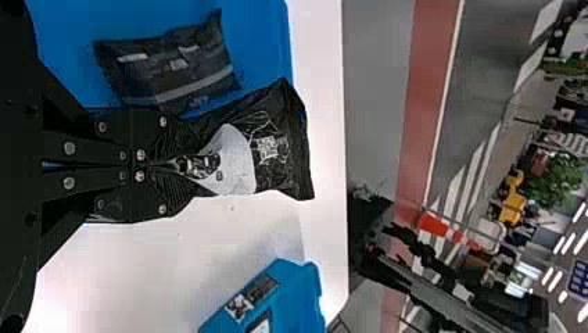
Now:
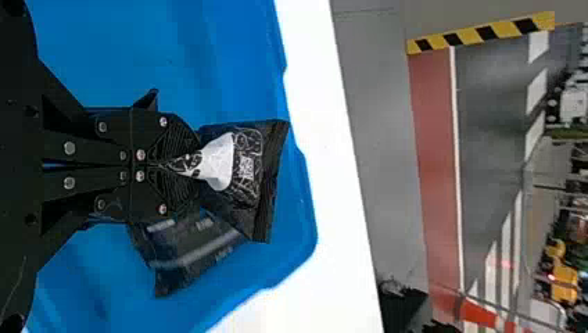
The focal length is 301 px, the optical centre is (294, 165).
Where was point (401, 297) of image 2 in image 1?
[368, 202]
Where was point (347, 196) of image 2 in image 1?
[329, 81]
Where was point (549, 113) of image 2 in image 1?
[552, 44]
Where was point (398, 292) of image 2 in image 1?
[367, 198]
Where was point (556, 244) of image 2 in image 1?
[517, 175]
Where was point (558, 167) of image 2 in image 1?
[542, 102]
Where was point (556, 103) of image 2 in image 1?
[562, 34]
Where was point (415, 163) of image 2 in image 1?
[404, 79]
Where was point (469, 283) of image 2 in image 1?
[431, 200]
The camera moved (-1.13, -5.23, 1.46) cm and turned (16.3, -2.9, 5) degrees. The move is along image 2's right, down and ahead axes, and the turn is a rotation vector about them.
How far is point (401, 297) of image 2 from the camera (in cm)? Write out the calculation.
Same point in image 1: (368, 202)
Lens distortion: small
Corrected for the turn = (368, 202) rotated by (-16.3, 2.9, -5) degrees = (398, 288)
Parallax in y = 288 - 297 = -9 px, too small to triangulate
Estimated depth ≈ 194.9 cm
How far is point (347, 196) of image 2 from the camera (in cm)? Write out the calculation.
Same point in image 1: (329, 81)
Lens distortion: small
Corrected for the turn = (329, 81) rotated by (-16.3, 2.9, -5) degrees = (339, 165)
Parallax in y = 165 - 196 = -31 px
Pixels from centre = 165 - 165 = 0 px
Depth = (focal length * move down - pixels from centre * move ahead) / parallax = (301 * (-5.23) - 0 * 1.46) / (-31) = (-1574.23 - 0) / (-31) = -1574.23 / (-31) = 50.8 cm
